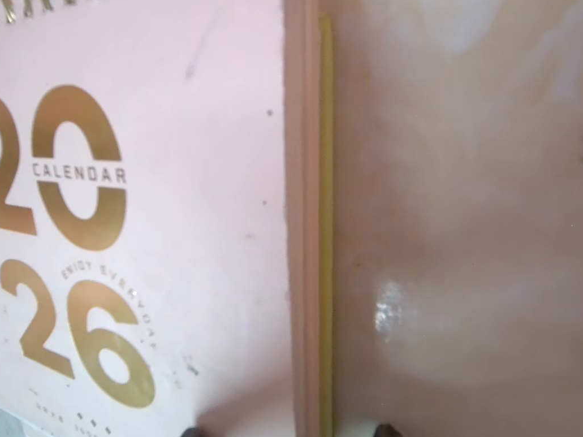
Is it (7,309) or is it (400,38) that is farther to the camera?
(7,309)

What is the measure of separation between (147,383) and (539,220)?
0.100m

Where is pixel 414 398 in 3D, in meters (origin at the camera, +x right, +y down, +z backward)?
(0.030, 0.041, -0.091)

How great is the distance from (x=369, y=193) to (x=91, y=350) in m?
0.093

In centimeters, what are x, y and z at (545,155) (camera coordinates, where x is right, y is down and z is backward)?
(4.5, -1.0, -6.9)

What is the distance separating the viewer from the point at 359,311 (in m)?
0.093

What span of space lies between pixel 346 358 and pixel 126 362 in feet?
0.202

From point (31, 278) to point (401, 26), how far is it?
12.5 cm

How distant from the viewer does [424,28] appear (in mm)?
74

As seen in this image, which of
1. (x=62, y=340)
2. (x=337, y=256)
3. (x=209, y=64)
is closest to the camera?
(x=209, y=64)

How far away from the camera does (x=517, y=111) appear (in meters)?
0.070

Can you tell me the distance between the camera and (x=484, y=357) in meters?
0.081

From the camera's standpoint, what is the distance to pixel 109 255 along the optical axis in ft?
0.317

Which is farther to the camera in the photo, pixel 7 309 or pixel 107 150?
pixel 7 309

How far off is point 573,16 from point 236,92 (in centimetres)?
5.7

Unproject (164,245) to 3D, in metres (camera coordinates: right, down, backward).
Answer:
(-0.029, 0.006, -0.087)

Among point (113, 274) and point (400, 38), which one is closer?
point (400, 38)

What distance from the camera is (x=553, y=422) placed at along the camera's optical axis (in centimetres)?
7.7

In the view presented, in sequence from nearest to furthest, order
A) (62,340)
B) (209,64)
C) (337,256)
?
(209,64), (337,256), (62,340)

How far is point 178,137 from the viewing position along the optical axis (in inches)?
3.07

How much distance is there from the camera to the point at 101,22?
82 mm

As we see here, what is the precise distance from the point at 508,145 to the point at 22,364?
0.167 meters

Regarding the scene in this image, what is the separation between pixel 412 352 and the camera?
8.9cm
